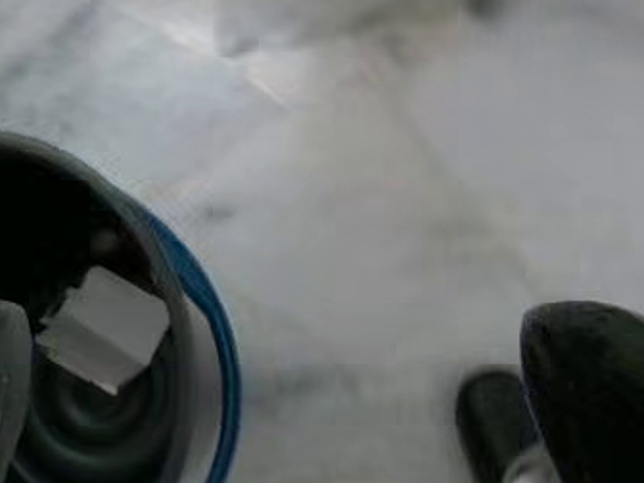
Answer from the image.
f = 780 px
Side to side, the width of the small white scrap at 106,328 is about 0.095 m.
